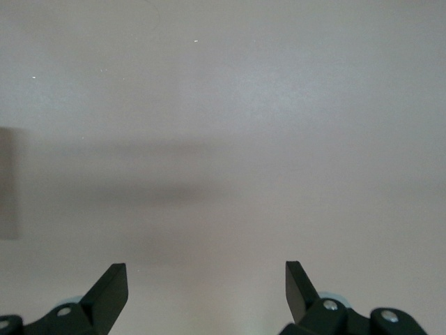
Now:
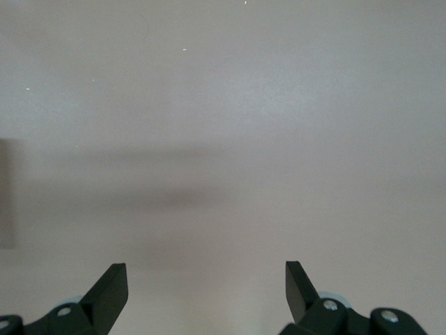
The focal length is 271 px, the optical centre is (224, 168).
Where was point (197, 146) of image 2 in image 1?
[206, 140]
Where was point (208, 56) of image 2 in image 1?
[220, 48]
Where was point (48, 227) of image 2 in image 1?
[51, 219]
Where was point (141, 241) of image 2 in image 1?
[146, 235]
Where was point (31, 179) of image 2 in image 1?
[35, 170]
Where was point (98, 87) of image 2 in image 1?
[106, 77]
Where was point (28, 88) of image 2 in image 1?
[34, 77]
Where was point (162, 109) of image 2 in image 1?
[171, 101]
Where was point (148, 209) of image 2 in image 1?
[153, 203]
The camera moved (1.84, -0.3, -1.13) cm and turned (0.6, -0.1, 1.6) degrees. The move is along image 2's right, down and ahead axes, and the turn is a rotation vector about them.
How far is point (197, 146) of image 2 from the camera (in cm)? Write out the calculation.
Same point in image 1: (206, 140)
Lens distortion: small
Corrected for the turn = (206, 140) rotated by (-0.6, 0.1, -1.6) degrees = (206, 143)
Disparity in x = 206 - 197 = 9 px, too small to triangulate
Estimated depth ~ 57.4 cm
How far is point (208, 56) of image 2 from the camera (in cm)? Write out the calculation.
Same point in image 1: (220, 48)
Lens distortion: small
Corrected for the turn = (220, 48) rotated by (-0.6, 0.1, -1.6) degrees = (217, 52)
Disparity in x = 217 - 208 = 9 px, too small to triangulate
Estimated depth ~ 53.9 cm
